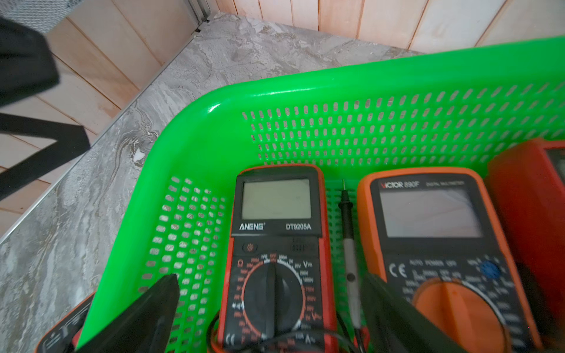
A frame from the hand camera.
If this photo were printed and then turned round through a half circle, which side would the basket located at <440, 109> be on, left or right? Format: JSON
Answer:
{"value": "left"}
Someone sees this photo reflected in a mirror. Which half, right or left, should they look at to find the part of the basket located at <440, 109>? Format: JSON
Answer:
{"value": "left"}
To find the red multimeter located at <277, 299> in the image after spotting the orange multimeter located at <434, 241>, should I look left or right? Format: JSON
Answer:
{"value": "left"}
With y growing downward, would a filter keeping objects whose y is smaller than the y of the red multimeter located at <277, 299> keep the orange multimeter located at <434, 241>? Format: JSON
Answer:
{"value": "yes"}
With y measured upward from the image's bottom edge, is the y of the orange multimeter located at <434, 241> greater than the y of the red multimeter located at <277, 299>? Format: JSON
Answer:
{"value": "yes"}
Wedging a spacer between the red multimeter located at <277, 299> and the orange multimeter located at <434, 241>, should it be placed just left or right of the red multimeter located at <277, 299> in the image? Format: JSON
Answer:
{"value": "right"}
